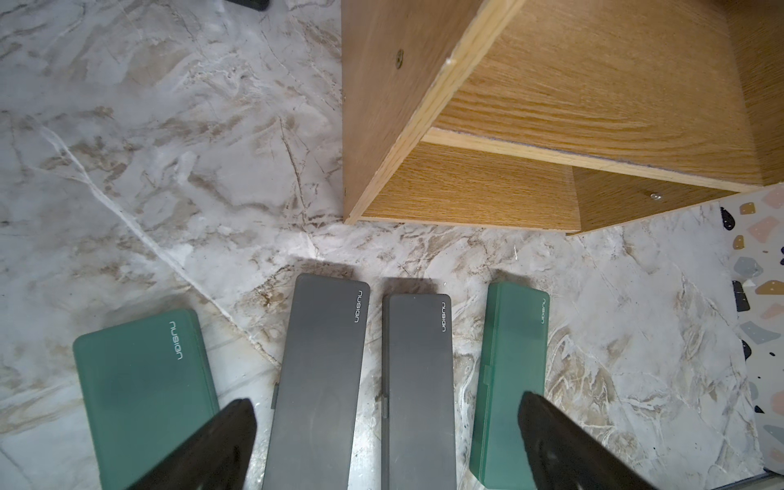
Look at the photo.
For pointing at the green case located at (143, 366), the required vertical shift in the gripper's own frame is down.
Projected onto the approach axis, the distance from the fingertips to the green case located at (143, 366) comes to 8.1 centimetres.
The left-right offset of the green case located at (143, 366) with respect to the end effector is 17.7 centimetres to the left.
